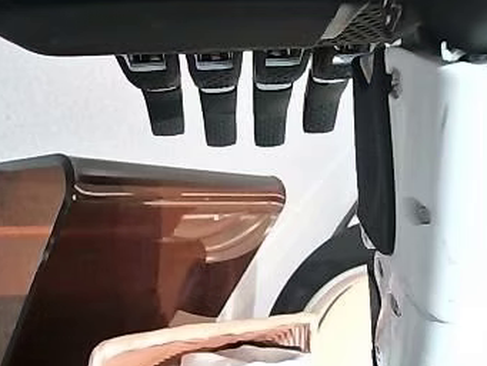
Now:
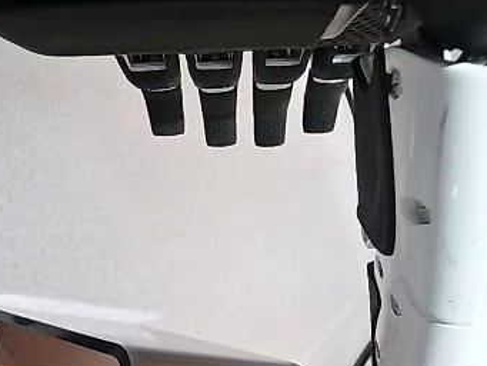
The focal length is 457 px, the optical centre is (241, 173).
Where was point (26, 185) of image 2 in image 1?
out of view
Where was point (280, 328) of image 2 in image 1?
[276, 172]
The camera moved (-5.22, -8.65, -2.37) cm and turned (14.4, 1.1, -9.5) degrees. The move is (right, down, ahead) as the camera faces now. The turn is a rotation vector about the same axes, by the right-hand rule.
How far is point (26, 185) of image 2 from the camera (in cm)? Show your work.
In image 1: out of view, so can't triangulate
Depth ≈ 68.1 cm
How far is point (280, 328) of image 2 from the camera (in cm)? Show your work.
In image 1: (276, 172)
Lens distortion: small
Without the rotation = (276, 172) rotated by (-14.4, -1.1, 9.5) degrees = (258, 294)
Shift in y = 294 - 328 = -34 px
Pixels from centre = 294 - 173 = 121 px
Depth = (focal length · move down - pixels from centre · move ahead) / shift = (457 · (-8.65) - 121 · (-2.37)) / (-34) = (-3953.05 - (-286.77)) / (-34) = -3666.28 / (-34) = 107.8 cm
